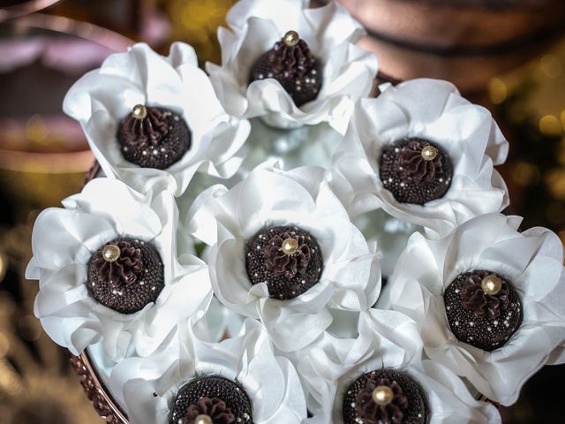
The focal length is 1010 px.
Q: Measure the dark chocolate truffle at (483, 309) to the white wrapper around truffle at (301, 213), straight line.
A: 3.1 in.
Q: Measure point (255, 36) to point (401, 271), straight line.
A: 4.9 in.
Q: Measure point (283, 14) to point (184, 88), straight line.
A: 2.3 in.
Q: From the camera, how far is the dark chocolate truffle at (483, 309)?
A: 15.0 in.
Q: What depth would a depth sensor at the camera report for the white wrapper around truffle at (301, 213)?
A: 15.7 in.
